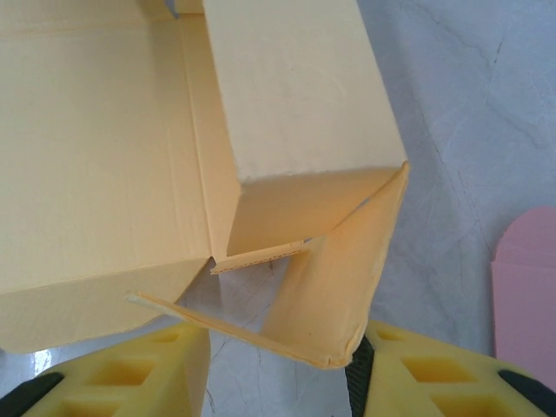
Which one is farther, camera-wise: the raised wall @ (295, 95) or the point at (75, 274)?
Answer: The point at (75, 274), I'd say.
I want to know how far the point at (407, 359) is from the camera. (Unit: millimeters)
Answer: Roughly 69 millimeters.
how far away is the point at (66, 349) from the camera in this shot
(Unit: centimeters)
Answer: It's roughly 15.4 centimeters from the lens.
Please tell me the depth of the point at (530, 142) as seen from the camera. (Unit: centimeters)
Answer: Depth: 20.2 centimeters.
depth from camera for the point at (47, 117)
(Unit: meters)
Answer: Estimated at 0.173 meters.
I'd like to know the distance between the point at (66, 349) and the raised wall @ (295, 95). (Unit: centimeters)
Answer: My estimate is 15.6 centimeters.
